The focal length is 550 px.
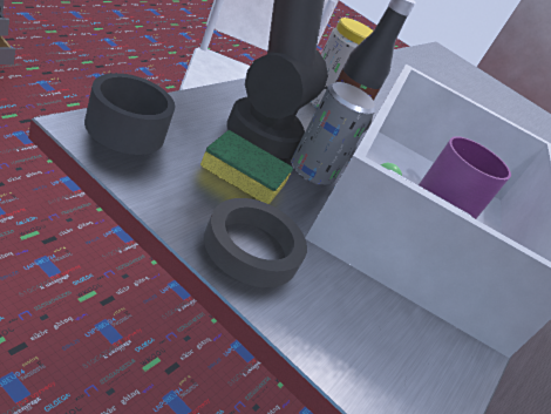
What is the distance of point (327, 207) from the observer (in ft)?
1.937

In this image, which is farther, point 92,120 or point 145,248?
point 92,120

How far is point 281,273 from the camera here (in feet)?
1.736

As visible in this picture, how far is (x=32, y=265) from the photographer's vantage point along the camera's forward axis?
161.4 cm

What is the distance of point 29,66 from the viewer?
7.869ft

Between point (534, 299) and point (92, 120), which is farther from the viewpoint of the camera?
point (92, 120)

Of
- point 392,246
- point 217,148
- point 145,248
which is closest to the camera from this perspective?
point 145,248

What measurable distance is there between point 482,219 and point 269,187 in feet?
1.241

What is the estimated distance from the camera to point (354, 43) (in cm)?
83.0

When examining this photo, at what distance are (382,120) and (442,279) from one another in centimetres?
20.1

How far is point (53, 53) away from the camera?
255.5cm

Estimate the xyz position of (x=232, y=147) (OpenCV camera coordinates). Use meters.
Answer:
(-0.051, -0.072, 0.653)

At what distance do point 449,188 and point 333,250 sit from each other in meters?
0.203

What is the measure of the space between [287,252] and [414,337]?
0.517 feet

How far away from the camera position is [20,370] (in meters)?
1.366

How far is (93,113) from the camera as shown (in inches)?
23.44

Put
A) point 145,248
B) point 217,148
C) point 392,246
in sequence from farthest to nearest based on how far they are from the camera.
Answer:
point 217,148
point 392,246
point 145,248

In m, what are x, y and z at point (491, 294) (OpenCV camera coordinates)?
(0.227, 0.092, 0.572)

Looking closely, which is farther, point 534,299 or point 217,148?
point 217,148

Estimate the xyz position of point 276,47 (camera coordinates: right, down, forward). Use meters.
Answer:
(0.001, -0.194, 0.661)

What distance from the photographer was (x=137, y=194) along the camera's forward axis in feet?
1.856

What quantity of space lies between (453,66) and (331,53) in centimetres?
71.7

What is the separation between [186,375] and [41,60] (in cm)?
168.1
